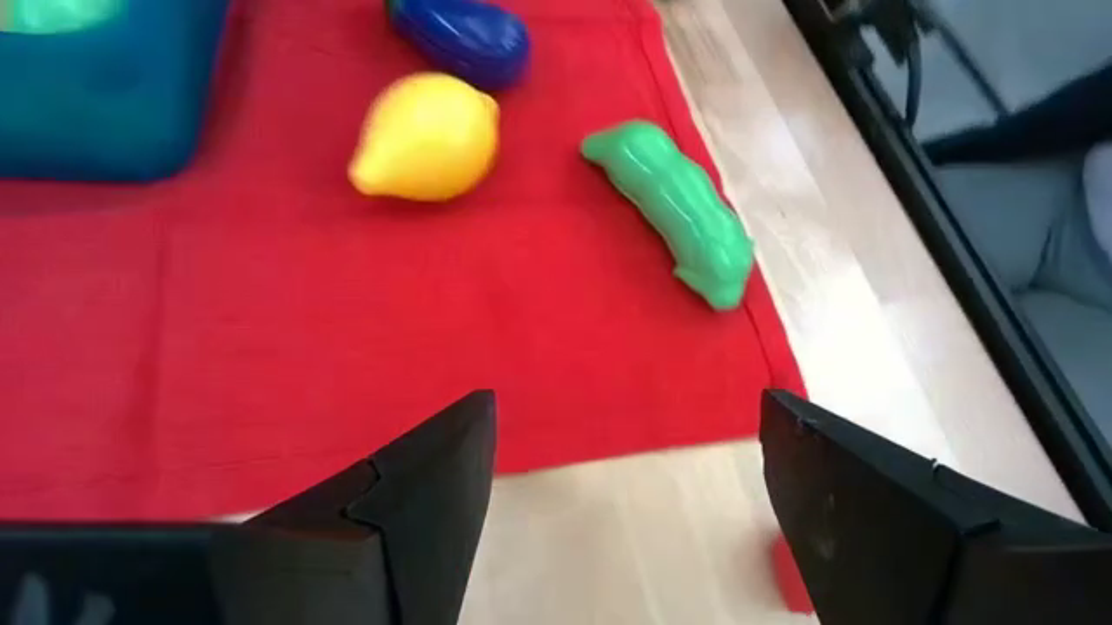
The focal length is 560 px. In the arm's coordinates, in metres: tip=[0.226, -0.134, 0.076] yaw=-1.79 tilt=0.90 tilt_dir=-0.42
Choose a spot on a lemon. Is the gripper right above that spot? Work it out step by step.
Lemon: pixel (423, 162)
Going straight down, the gripper lands at: (542, 495)
Offset right in the image ≈ -0.047 m
Offset up in the image ≈ 0.103 m
Image right, in the arm's axes = (cos(yaw), sin(yaw)) = (cos(-1.79), sin(-1.79)) = (-0.217, -0.976)
Image up, in the arm's axes = (-sin(yaw), cos(yaw)) = (0.976, -0.217)
Move = offset right · image right + offset up · image up = -0.047 · (-0.217, -0.976) + 0.103 · (0.976, -0.217) = (0.111, 0.024) m
Goal = tip + move = (0.226, -0.134) + (0.111, 0.024) = (0.337, -0.110) m
Length of the move = √(0.111² + 0.024²) = 0.114 m
Lined up (within 0.02 m)? 0.114 ≥ 0.02, so no
